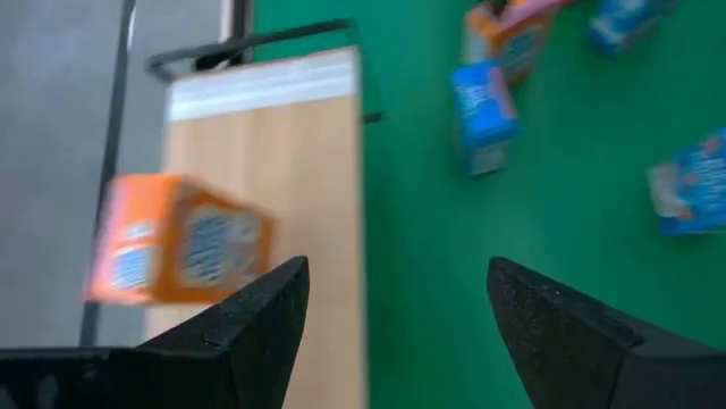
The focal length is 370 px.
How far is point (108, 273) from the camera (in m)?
0.196
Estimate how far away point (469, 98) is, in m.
0.330
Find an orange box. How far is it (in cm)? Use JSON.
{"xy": [185, 240], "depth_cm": 21.2}
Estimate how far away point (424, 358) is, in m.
0.406
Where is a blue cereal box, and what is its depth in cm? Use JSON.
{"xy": [626, 17], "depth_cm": 38.3}
